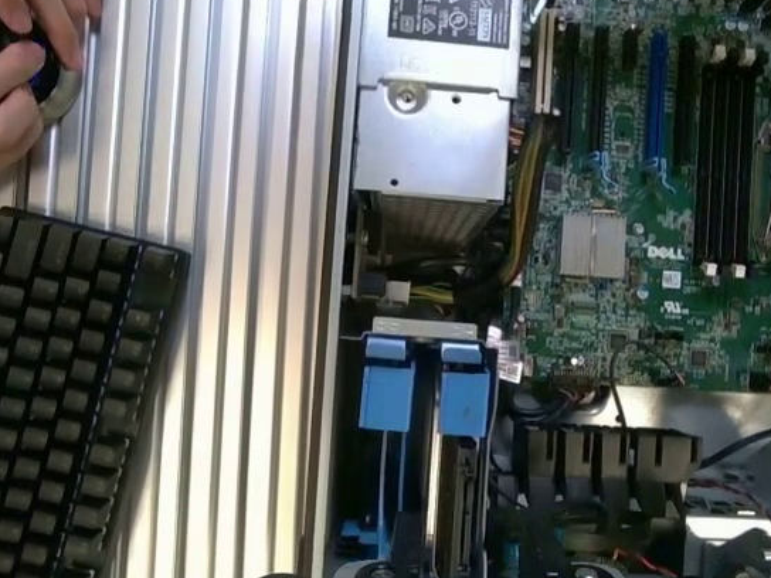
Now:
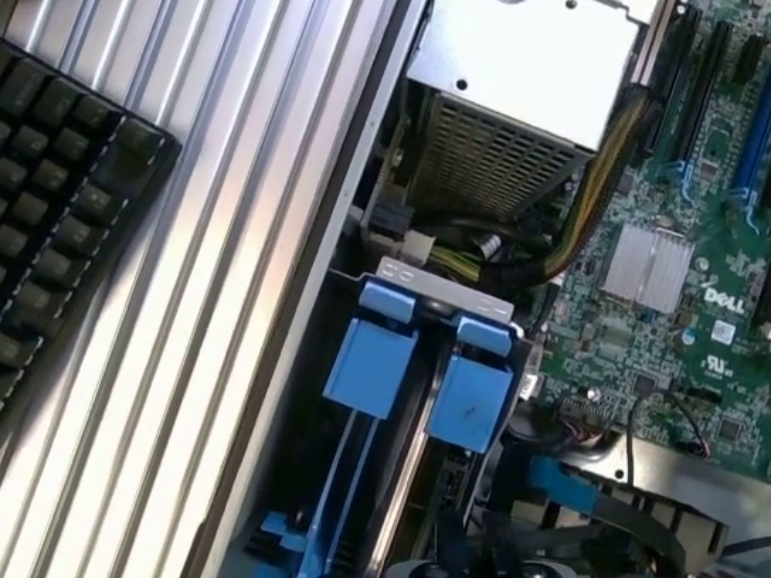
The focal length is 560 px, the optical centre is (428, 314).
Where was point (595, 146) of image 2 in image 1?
[504, 192]
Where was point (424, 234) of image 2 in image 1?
[401, 281]
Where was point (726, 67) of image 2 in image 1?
[613, 60]
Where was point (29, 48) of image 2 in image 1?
[48, 212]
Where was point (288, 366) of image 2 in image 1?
[330, 414]
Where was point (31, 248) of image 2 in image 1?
[101, 371]
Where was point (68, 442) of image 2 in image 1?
[169, 515]
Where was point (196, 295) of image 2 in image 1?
[235, 370]
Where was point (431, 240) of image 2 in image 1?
[408, 284]
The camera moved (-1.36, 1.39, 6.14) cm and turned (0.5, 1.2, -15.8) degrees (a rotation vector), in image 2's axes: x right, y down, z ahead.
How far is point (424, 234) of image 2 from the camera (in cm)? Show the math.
In image 1: (401, 281)
Lens distortion: small
Without the rotation = (401, 281) rotated by (-0.5, -1.2, 15.8) degrees = (399, 278)
Disparity in y = 278 - 234 = 44 px
Pixels from centre = 278 - 314 = -36 px
Depth = (focal length * move down - pixels from centre * move ahead) / disparity = (560 * 1.39 - (-36) * 6.14) / 44 = (778.4 - (-221.04)) / 44 = 999.44 / 44 = 22.7 cm
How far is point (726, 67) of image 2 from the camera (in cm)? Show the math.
In image 1: (613, 60)
Lens distortion: small
Without the rotation = (613, 60) rotated by (-0.5, -1.2, 15.8) degrees = (660, 125)
Disparity in x = 660 - 726 = -66 px
Pixels from centre = 660 - 428 = 232 px
Depth = (focal length * move right - pixels from centre * move ahead) / disparity = (560 * (-1.36) - 232 * 6.14) / (-66) = (-761.6 - 1424.48) / (-66) = -2186.08 / (-66) = 33.1 cm
